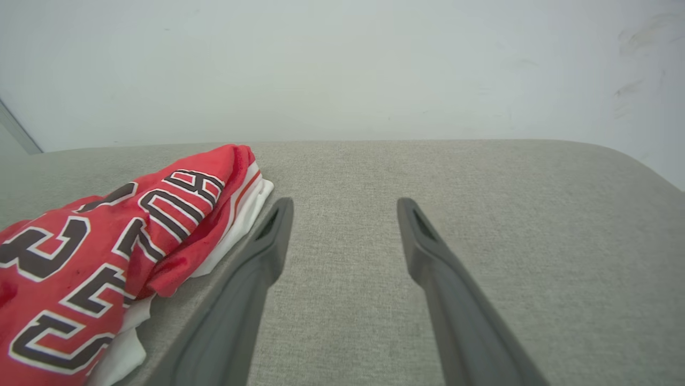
What's the distance to the pale wall at (342, 64) from the camera position (cm)? Just the number. -> 47.9
Camera-to-point at (220, 17) range (cm)? Just the number. -> 45.2
What's the camera depth reading for the point at (76, 84) (cm)? Just the number. -> 55.8
closer one? the point at (140, 261) / the point at (422, 102) -> point at (140, 261)
Of the two, the point at (85, 54) and the point at (534, 64), which is closest to the camera? -> point at (534, 64)
How far is the point at (97, 240) from me, looking through this camera (cm)? Just the number. -> 14.9
How far do you reckon the pale wall at (342, 64) is from the point at (76, 84) (cm)? Just the number. -> 60.3
